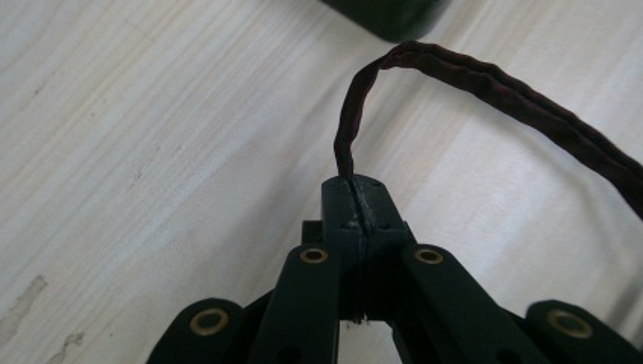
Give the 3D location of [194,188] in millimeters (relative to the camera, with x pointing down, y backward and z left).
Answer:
(3, -136, 53)

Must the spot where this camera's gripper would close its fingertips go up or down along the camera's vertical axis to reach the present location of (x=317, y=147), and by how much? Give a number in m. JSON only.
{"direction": "up", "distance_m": 0.022}

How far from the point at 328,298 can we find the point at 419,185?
3.51 inches

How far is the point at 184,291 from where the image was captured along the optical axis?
0.131m

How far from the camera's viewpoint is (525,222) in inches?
5.45

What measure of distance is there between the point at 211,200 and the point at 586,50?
179 millimetres

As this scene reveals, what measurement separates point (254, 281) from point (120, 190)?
0.067m

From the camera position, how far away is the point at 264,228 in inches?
5.31

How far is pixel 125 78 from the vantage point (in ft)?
0.463

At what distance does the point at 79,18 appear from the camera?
14.4 centimetres

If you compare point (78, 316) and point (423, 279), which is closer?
point (423, 279)

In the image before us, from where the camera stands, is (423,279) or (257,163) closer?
(423,279)

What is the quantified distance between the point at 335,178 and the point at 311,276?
6.3 centimetres

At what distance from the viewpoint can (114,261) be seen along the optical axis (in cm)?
13.2

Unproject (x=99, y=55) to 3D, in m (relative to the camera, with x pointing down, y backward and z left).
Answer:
(-0.055, -0.142, 0.097)

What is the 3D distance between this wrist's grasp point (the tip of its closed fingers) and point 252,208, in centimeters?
4.4

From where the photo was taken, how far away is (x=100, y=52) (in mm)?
142

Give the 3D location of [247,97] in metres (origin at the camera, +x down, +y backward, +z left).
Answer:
(-0.036, -0.141, 0.032)

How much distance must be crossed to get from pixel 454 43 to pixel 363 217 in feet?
0.344

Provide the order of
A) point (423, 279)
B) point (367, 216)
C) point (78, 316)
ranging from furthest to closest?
1. point (78, 316)
2. point (367, 216)
3. point (423, 279)

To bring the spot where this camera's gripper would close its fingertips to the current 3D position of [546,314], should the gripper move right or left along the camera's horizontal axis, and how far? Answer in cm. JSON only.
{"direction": "right", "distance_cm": 3.1}

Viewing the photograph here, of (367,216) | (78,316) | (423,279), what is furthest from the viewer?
(78,316)

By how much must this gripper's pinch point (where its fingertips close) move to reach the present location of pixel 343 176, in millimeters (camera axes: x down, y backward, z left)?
(-10, -16, 1)

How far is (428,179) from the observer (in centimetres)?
13.9

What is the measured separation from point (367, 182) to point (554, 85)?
10.4 centimetres

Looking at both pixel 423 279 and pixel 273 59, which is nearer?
pixel 423 279

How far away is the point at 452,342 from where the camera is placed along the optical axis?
0.168ft
